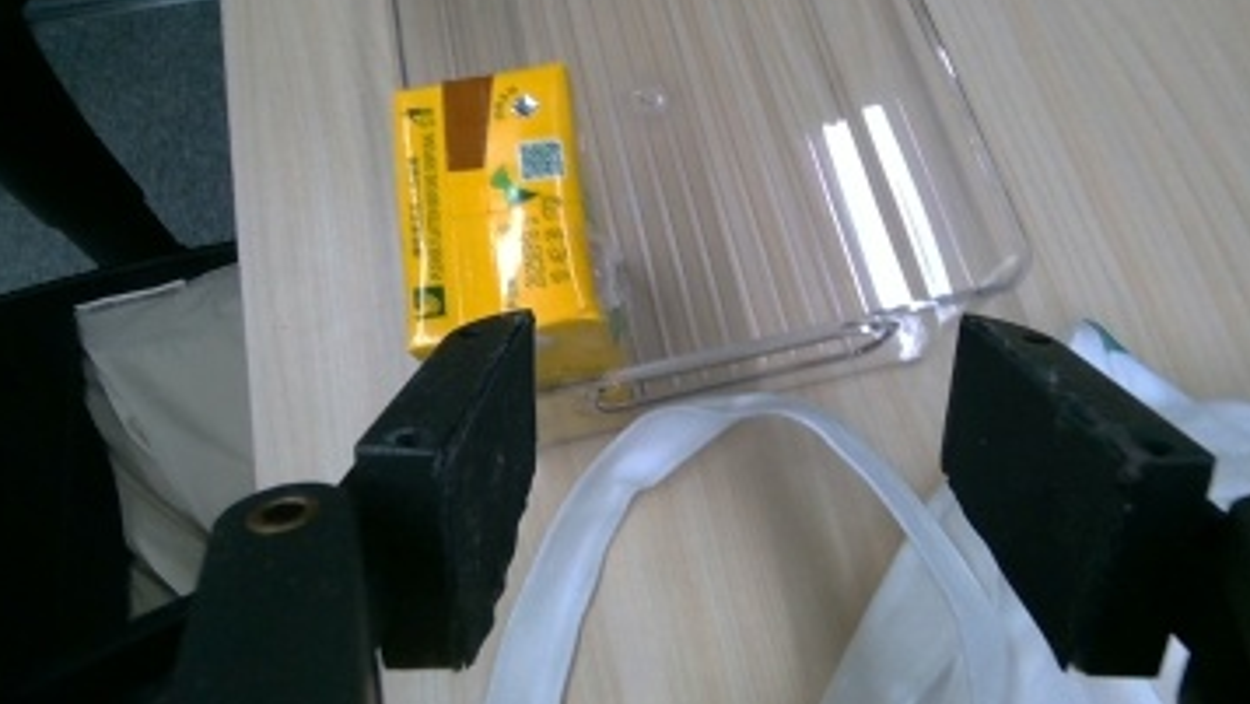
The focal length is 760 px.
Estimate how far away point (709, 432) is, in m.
0.237
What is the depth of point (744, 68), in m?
0.308
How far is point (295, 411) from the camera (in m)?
0.261
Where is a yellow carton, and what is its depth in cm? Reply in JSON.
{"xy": [495, 250], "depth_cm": 15.8}
